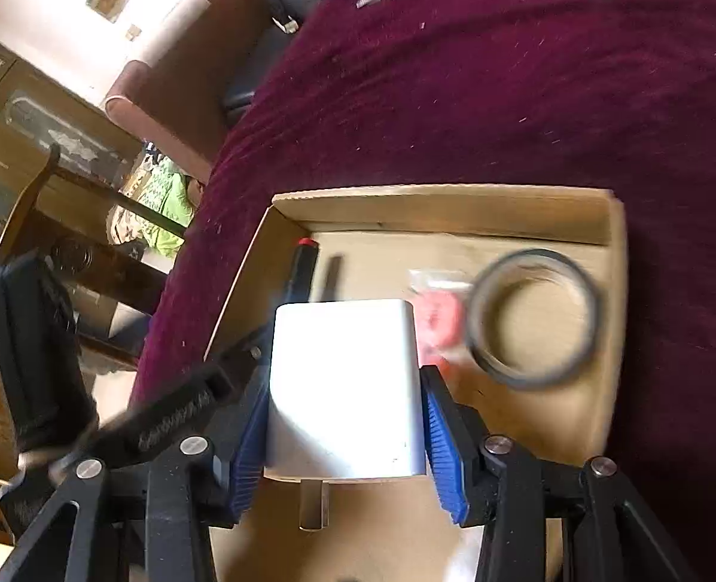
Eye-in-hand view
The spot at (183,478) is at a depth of 6.2 centimeters.
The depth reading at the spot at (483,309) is 14.1 centimeters.
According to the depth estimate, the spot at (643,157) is 13.2 centimeters from the camera.
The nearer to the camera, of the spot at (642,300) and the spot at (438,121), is the spot at (642,300).
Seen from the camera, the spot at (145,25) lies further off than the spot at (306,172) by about 121.2 centimeters.
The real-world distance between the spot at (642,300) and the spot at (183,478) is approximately 16.5 centimeters.
